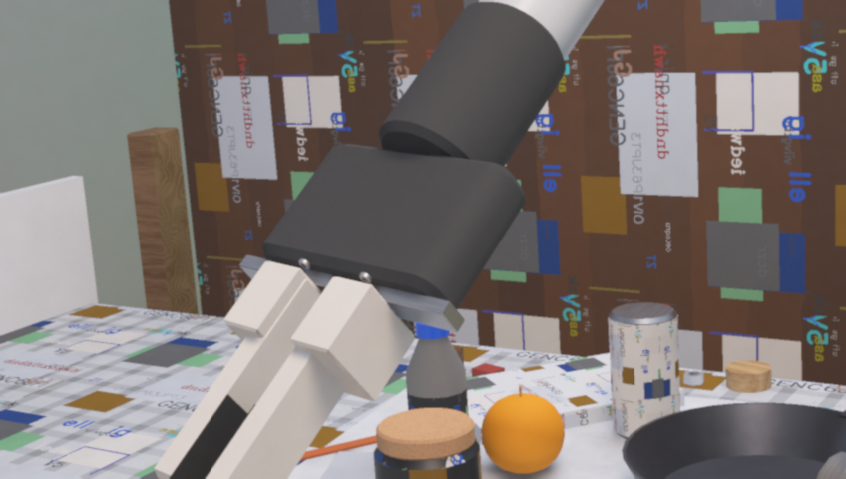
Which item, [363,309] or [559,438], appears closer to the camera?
[363,309]

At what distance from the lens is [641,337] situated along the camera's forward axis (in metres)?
1.30

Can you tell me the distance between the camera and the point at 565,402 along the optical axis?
1402 millimetres

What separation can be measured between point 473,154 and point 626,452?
2.339 feet

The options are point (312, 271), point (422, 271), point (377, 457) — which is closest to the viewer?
point (422, 271)

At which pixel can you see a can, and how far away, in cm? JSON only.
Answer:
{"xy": [642, 364], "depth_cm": 130.7}

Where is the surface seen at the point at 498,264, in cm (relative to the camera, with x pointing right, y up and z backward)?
(10.5, -3.6, -193.7)

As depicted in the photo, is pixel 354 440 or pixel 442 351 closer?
pixel 442 351

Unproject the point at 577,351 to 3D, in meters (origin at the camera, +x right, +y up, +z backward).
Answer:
(0.211, -0.154, -1.901)

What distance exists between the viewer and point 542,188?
1.87 meters

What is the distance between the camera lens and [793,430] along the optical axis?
1262mm

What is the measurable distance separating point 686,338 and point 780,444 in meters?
0.55

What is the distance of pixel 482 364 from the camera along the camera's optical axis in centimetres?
156.0

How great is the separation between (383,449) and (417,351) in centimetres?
23.9

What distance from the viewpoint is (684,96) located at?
1.74m

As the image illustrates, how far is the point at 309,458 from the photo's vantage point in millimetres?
1342

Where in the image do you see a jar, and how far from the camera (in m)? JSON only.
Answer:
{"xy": [427, 446], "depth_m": 0.968}

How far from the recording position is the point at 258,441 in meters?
0.47

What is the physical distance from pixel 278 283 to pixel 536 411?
760 mm
